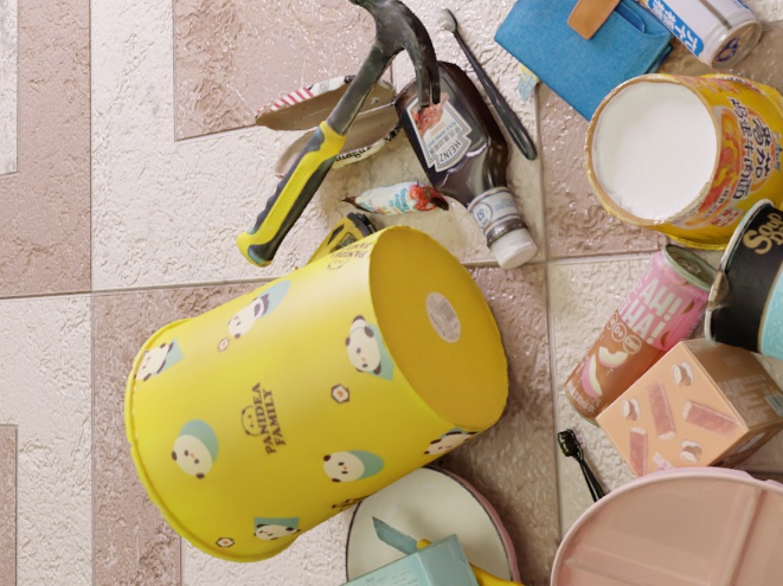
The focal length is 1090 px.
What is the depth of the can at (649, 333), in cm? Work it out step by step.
Edges: (700, 256), (586, 418)
Physical size across the view ~ 15.3 cm
Size in pixels = sqrt((700 - 586)**2 + (418 - 256)**2) = 198 px
Distance = focal length * physical size / size in pixels = 1090 * 15.3 / 198 = 84.2 cm
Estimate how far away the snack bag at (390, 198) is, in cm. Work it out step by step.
Edges: (345, 202), (440, 193)
Physical size across the view ~ 8.8 cm
Size in pixels = sqrt((440 - 345)**2 + (202 - 193)**2) = 95 px
Distance = focal length * physical size / size in pixels = 1090 * 8.8 / 95 = 101.0 cm
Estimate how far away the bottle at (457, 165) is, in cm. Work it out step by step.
Edges: (440, 61), (534, 256)
Physical size across the view ~ 19.2 cm
Size in pixels = sqrt((534 - 440)**2 + (256 - 61)**2) = 216 px
Distance = focal length * physical size / size in pixels = 1090 * 19.2 / 216 = 96.9 cm
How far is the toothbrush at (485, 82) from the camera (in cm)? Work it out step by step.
Edges: (441, 10), (534, 159)
Physical size across the view ~ 15.9 cm
Size in pixels = sqrt((534 - 441)**2 + (159 - 10)**2) = 176 px
Distance = focal length * physical size / size in pixels = 1090 * 15.9 / 176 = 98.5 cm
